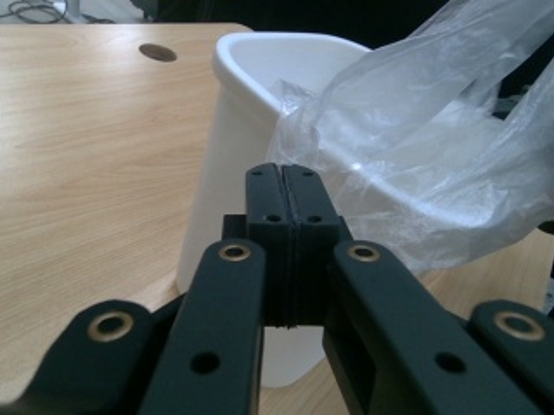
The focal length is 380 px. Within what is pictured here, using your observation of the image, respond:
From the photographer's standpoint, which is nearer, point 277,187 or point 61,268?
point 277,187

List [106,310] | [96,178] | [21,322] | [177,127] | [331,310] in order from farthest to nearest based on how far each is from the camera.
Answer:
[177,127] → [96,178] → [21,322] → [331,310] → [106,310]

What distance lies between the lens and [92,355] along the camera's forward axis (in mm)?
52

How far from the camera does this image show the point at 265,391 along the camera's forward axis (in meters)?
0.212

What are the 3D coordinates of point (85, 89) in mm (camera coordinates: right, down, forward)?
(-192, -119, 362)

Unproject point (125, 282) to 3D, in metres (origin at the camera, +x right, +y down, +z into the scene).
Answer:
(-0.095, 0.047, 0.229)

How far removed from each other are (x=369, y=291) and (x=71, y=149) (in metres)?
0.300

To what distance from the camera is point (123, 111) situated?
14.11 inches

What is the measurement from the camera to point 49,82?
0.350 metres

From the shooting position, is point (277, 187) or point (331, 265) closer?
point (331, 265)

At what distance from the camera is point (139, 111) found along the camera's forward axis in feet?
1.205

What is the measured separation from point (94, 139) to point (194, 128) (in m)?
0.101

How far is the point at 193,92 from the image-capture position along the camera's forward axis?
433 mm

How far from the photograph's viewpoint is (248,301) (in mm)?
62

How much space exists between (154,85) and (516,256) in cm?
44.3

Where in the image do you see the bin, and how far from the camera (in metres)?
[236, 165], 0.153 metres

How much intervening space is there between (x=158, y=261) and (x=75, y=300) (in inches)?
2.23

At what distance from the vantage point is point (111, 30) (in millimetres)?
478
